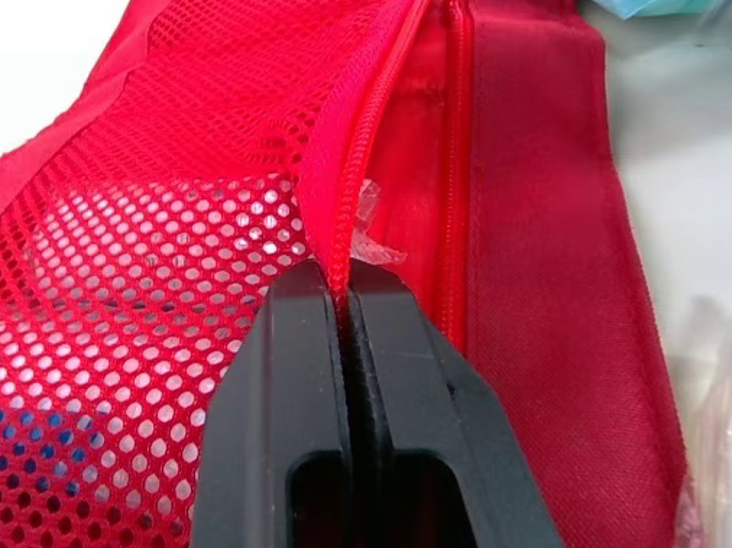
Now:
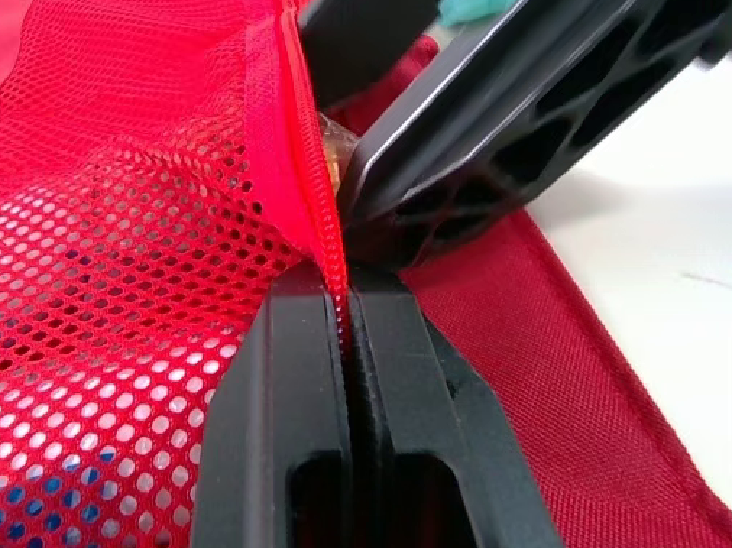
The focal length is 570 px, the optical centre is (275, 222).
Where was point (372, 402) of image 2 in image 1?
on the gripper
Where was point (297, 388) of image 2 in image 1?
on the gripper
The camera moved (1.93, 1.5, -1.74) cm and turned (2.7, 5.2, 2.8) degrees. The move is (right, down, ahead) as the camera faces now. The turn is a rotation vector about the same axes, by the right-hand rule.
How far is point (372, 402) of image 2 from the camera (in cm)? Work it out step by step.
Same point in image 1: it moves with the camera, so can't triangulate
Depth ≈ 6.1 cm
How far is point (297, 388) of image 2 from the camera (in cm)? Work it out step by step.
Same point in image 1: it moves with the camera, so can't triangulate
Depth ≈ 6.1 cm
